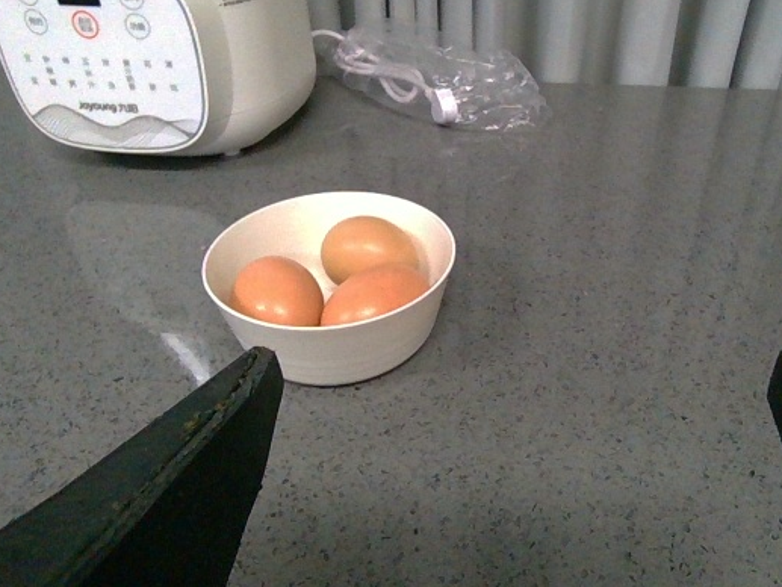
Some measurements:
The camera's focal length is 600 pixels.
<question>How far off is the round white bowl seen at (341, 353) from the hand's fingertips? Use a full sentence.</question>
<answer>The round white bowl is located 16.7 centimetres from the end effector's fingertips.</answer>
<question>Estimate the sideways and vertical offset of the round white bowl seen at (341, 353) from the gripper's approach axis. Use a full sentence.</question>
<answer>The in-plane displacement from the gripper axis to the round white bowl seen at (341, 353) amounts to 6.1 centimetres to the left and 10.2 centimetres down.</answer>
